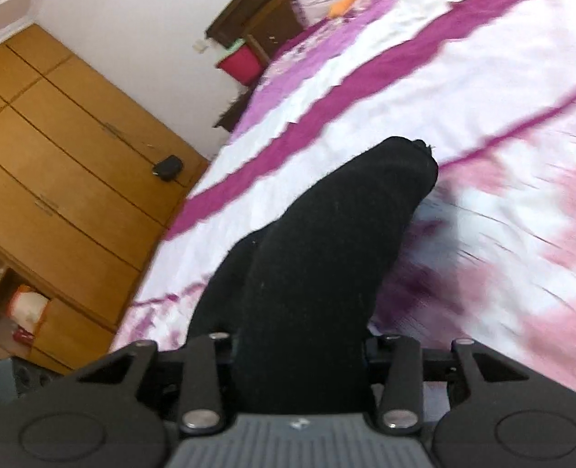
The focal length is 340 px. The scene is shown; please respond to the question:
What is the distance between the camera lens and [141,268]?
209.9cm

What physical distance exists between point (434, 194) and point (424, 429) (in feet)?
0.727

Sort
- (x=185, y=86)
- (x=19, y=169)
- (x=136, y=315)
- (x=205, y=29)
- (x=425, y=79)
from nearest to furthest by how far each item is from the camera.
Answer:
1. (x=425, y=79)
2. (x=136, y=315)
3. (x=19, y=169)
4. (x=205, y=29)
5. (x=185, y=86)

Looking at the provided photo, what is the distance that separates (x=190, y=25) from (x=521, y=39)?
7.598ft

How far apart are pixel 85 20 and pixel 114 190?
148.0cm

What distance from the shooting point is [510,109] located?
228mm

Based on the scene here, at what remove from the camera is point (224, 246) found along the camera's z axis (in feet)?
1.817

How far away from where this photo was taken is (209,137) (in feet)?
8.835

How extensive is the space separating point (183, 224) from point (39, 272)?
4.462 feet

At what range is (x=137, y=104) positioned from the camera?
251.9 cm

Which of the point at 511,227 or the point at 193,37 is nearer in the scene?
the point at 511,227

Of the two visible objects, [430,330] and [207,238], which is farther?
[207,238]

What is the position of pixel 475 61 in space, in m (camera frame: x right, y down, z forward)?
(0.202, -0.190, 0.295)

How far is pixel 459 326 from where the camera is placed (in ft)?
0.551

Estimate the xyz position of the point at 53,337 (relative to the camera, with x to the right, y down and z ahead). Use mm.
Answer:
(-1380, 595, 1577)

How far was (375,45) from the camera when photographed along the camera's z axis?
1.933 ft

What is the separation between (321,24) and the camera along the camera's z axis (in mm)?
1423

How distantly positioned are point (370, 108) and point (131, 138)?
7.979 feet

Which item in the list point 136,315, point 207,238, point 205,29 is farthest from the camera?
point 205,29

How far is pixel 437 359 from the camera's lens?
0.084 metres

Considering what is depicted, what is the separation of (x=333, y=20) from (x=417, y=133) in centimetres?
127.8

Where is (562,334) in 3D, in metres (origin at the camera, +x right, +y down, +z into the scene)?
(0.131, 0.048, 0.118)

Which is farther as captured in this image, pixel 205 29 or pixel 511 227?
pixel 205 29
